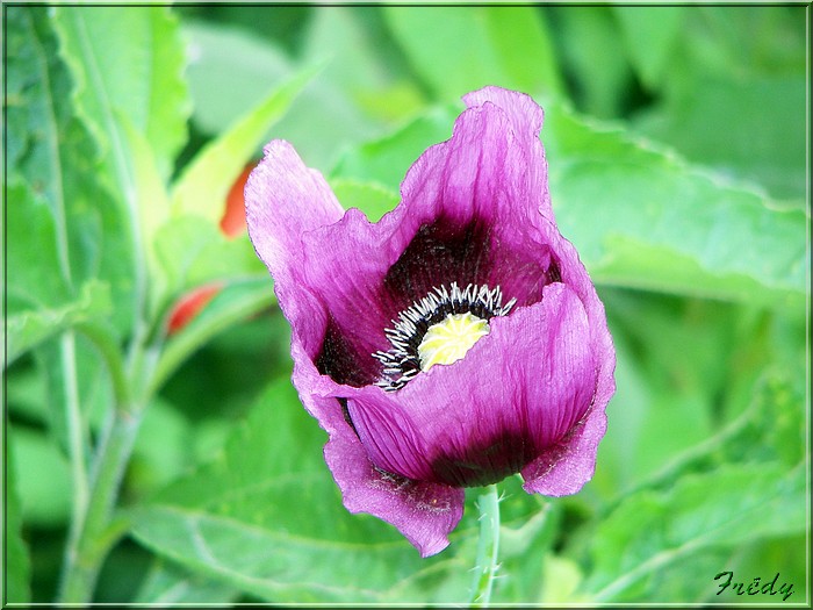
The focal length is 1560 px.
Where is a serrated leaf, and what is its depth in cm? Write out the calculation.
Position in the image: (638, 212)
Opposite edges: (352, 149), (808, 264)
Size in pixels = √((808 − 352)² + (264 − 149)²) = 470 px
Real size ≈ 11.5 cm
Depth = focal length × real size ÷ size in pixels = 1560 × 11.5 ÷ 470 = 38.2 cm
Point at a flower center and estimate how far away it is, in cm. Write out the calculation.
Position in the image: (438, 330)
Opposite edges: (376, 381), (499, 289)
Size in pixels = √((499 − 376)² + (381 − 289)²) = 154 px
Real size ≈ 3.0 cm
Depth = focal length × real size ÷ size in pixels = 1560 × 3.0 ÷ 154 = 30.4 cm
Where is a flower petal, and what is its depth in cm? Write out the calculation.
Position in the image: (444, 224)
Opposite edges: (332, 315), (541, 145)
Size in pixels = √((541 − 332)² + (315 − 145)²) = 269 px
Real size ≈ 5.0 cm
Depth = focal length × real size ÷ size in pixels = 1560 × 5.0 ÷ 269 = 29.0 cm
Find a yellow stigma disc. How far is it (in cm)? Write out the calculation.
Position in the image: (451, 339)
Opposite edges: (421, 359), (483, 320)
Size in pixels = √((483 − 421)² + (359 − 320)²) = 73 px
Real size ≈ 1.4 cm
Depth = focal length × real size ÷ size in pixels = 1560 × 1.4 ÷ 73 = 29.9 cm
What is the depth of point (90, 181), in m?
0.400
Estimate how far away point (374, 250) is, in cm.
28.8
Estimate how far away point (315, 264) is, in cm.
27.8
